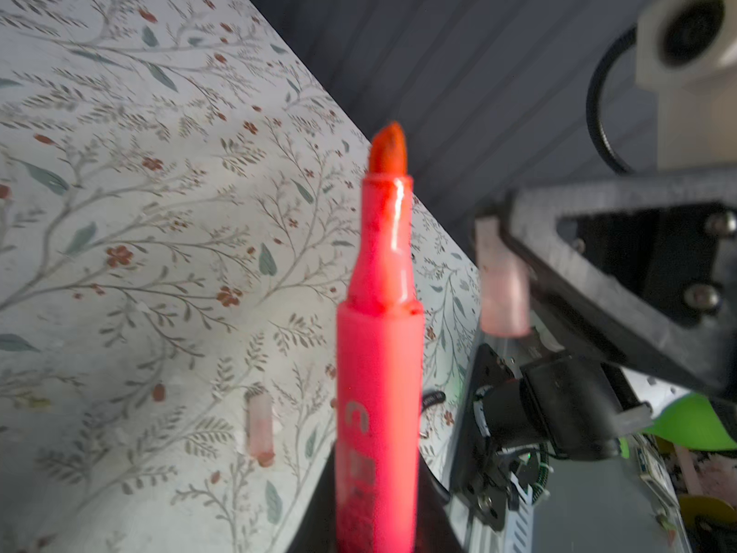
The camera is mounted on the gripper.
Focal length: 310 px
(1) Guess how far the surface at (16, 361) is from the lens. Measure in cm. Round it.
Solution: The depth is 17 cm.
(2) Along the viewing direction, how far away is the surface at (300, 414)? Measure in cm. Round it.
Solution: Around 24 cm.
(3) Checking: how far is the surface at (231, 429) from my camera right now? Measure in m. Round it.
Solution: That's 0.21 m.
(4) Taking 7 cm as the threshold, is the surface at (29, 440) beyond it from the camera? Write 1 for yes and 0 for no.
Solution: 1
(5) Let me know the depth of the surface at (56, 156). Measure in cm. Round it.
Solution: 22 cm from the camera.
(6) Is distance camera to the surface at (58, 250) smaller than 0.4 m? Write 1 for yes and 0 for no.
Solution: 1
